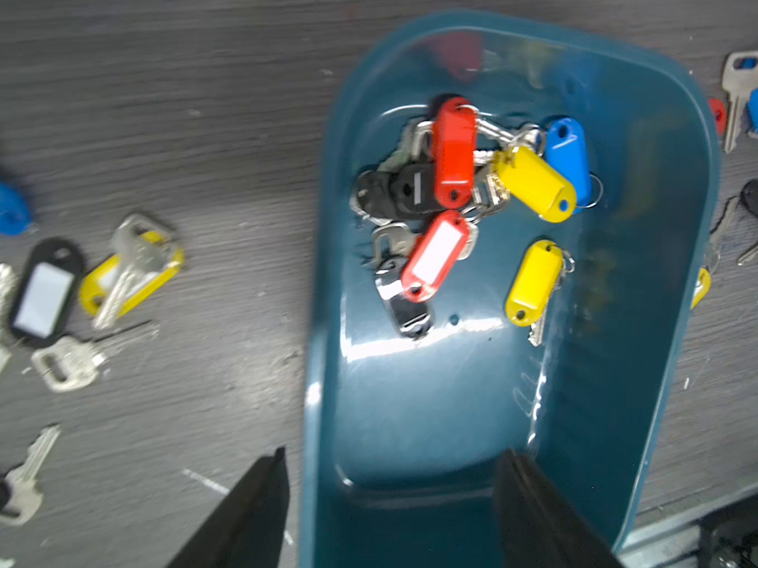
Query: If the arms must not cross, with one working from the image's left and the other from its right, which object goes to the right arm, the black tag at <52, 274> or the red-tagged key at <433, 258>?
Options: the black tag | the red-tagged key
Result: the red-tagged key
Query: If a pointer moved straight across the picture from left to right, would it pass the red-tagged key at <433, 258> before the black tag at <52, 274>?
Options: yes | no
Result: no
